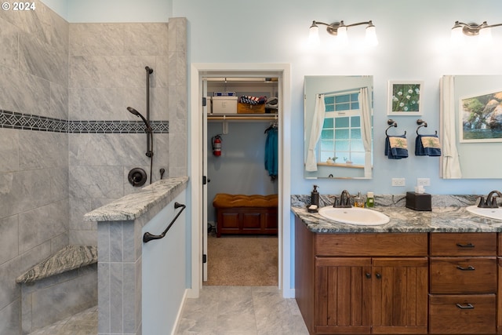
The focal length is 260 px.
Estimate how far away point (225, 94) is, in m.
3.74
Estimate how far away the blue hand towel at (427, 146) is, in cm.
221.1
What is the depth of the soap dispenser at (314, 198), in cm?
223.1
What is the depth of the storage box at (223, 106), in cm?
368.2
